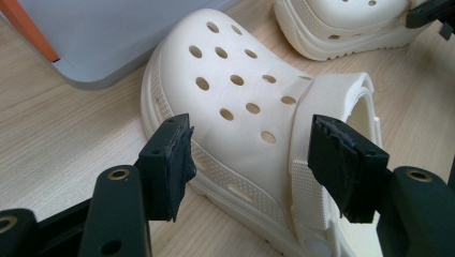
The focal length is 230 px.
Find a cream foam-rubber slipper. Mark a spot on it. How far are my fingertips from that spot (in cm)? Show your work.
Where the fingertips would meet: pixel (248, 132), depth ≈ 11.2 cm
Cream foam-rubber slipper: pixel (217, 78), depth ≈ 14.6 cm
Forward = object depth − fingertip depth = 14.6 − 11.2 = 3.4 cm
Right of the fingertips ≈ -1.6 cm
Down from the fingertips ≈ -3.3 cm
Total distance = √(forward² + right² + down²) = √(3.4² + (-1.6)² + (-3.3)²) = 5.0 cm
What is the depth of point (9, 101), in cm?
16.2
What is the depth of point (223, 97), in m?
0.143
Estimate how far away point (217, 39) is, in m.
0.155
